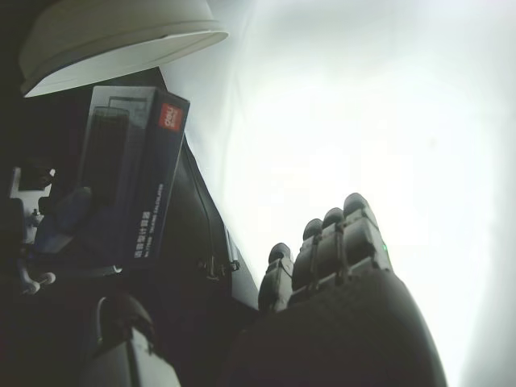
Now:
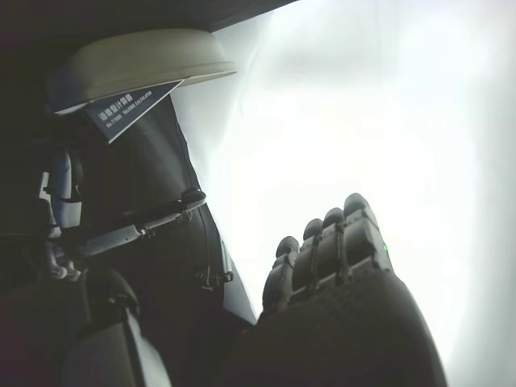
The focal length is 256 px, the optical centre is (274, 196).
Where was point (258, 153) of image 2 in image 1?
[258, 131]
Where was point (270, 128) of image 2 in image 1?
[270, 102]
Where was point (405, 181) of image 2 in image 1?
[425, 153]
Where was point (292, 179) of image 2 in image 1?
[296, 158]
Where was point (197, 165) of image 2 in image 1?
[196, 151]
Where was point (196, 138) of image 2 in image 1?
[192, 119]
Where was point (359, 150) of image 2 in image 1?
[371, 120]
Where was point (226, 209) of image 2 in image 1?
[228, 194]
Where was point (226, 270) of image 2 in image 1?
[232, 259]
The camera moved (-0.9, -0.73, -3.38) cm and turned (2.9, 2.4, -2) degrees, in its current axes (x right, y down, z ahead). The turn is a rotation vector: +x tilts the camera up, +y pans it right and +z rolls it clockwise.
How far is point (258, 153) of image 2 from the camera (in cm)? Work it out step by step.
Match in image 1: (258, 131)
Lens distortion: small
With the camera's turn undone = (258, 131) rotated by (-2.9, -2.4, 2) degrees = (249, 144)
Parallax in x = 249 - 258 = -9 px, too small to triangulate
Depth by eye: about 39.1 cm
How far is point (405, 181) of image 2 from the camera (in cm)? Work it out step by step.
Match in image 1: (425, 153)
Lens distortion: small
With the camera's turn undone = (425, 153) rotated by (-2.9, -2.4, 2) degrees = (411, 172)
Parallax in y = 172 - 181 = -9 px, too small to triangulate
Depth by eye: about 29.8 cm
